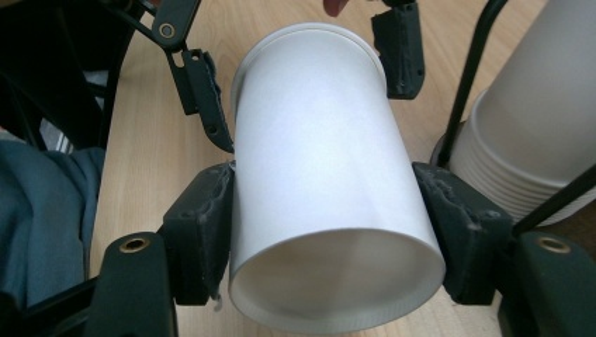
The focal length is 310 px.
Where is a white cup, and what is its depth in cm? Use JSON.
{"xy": [338, 264], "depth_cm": 7.1}
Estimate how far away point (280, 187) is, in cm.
7.0
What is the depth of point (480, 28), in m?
0.131
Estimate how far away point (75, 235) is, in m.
0.227
